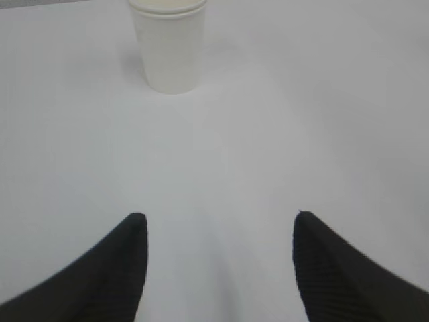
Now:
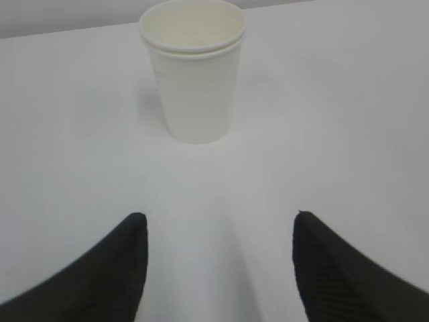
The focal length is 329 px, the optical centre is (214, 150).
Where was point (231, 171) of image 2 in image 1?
[200, 113]
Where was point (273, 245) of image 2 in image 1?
[230, 161]
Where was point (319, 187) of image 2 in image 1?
[267, 124]
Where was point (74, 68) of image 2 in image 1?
[61, 33]
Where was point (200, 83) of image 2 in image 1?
[175, 39]
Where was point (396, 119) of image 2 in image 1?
[331, 76]
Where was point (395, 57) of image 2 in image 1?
[337, 29]
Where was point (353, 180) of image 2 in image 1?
[293, 119]
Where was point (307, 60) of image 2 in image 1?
[265, 30]
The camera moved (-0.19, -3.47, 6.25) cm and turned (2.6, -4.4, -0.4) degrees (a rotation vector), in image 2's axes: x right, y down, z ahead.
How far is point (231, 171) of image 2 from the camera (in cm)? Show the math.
In image 1: (200, 113)
Lens distortion: small
Corrected for the turn = (200, 113) rotated by (-2.6, 4.4, 0.4) degrees = (225, 128)
Shift in y = 128 - 171 = -43 px
Pixels from centre = 128 - 150 = -22 px
Depth = (focal length · move down - pixels from centre · move ahead) / shift = (329 · (-3.47) - (-22) · 6.25) / (-43) = (-1141.63 - (-137.5)) / (-43) = -1004.13 / (-43) = 23.4 cm
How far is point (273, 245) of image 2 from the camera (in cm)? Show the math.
In image 1: (230, 161)
Lens distortion: small
Corrected for the turn = (230, 161) rotated by (-2.6, 4.4, 0.4) degrees = (255, 176)
Shift in y = 176 - 245 = -69 px
Pixels from centre = 176 - 150 = 26 px
Depth = (focal length · move down - pixels from centre · move ahead) / shift = (329 · (-3.47) - 26 · 6.25) / (-69) = (-1141.63 - 162.5) / (-69) = -1304.13 / (-69) = 18.9 cm
